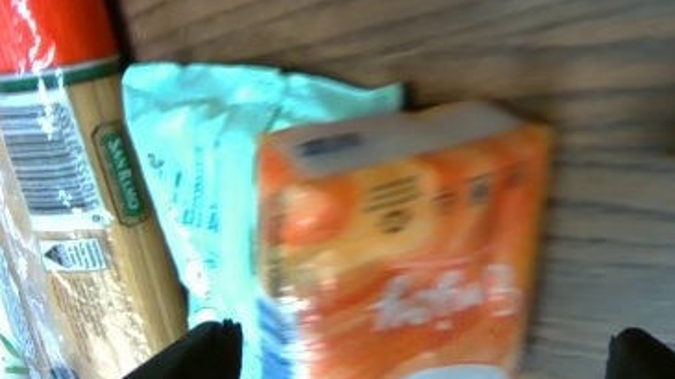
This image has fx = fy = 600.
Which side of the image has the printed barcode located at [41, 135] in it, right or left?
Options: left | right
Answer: left
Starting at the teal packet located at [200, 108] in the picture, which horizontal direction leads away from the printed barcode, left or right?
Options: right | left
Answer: right
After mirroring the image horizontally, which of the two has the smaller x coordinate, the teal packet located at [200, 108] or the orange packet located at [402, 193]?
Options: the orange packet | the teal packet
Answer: the orange packet
